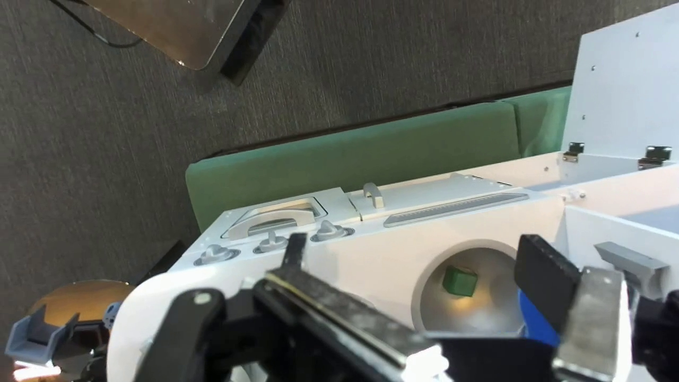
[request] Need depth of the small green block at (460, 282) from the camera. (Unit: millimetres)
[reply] Estimated at 480 millimetres.
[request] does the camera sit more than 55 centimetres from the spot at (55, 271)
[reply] yes
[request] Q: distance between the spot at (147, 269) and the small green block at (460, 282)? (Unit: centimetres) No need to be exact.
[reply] It comes to 112 centimetres.
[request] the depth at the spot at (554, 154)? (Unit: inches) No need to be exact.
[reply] It's 31 inches away.
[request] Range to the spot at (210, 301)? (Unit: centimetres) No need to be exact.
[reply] I'd say 10 centimetres.
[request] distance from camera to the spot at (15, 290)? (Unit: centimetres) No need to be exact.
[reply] Estimated at 127 centimetres.
